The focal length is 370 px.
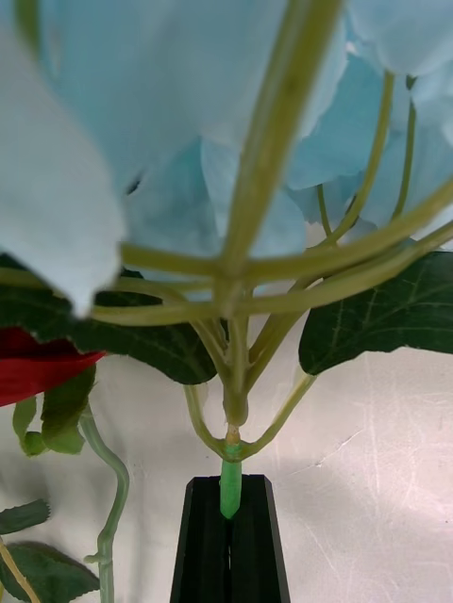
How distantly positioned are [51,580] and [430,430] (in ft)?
0.585

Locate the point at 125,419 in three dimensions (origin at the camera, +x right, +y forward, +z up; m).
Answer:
(-0.038, 0.147, -0.047)

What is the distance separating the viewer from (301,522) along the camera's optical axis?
13.2 cm

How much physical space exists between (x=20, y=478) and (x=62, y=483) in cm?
2.4

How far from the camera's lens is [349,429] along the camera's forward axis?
0.121 meters

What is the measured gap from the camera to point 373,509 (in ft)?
0.405

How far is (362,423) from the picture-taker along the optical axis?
119 millimetres

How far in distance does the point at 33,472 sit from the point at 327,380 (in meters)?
0.140

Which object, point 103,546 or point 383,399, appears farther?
point 103,546

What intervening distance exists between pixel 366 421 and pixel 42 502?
5.75 inches

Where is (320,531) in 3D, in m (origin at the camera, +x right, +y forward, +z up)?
(0.035, 0.131, -0.082)

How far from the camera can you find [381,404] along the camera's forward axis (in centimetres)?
11.6

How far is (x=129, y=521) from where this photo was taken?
0.515 ft

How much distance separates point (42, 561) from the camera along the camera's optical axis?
169 mm

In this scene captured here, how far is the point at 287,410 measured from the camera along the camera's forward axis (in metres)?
0.126

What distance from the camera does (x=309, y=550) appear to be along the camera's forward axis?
134mm

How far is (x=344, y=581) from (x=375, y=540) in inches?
0.86

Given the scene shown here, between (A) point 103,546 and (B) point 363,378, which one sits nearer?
(B) point 363,378

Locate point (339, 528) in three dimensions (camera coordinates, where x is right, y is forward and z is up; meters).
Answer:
(0.041, 0.128, -0.079)

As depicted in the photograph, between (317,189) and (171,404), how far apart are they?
0.298 feet
